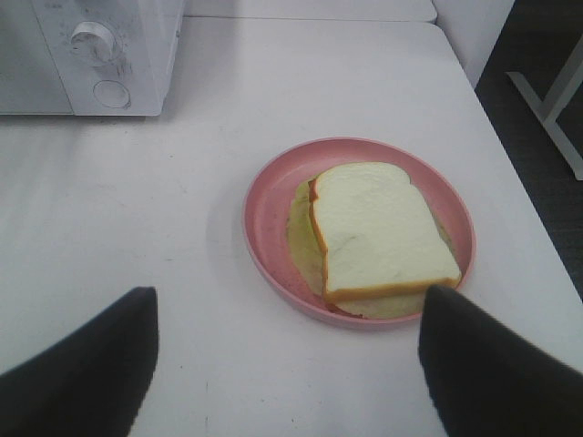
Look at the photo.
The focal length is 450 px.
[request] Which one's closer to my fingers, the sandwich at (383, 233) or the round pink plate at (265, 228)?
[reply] sandwich
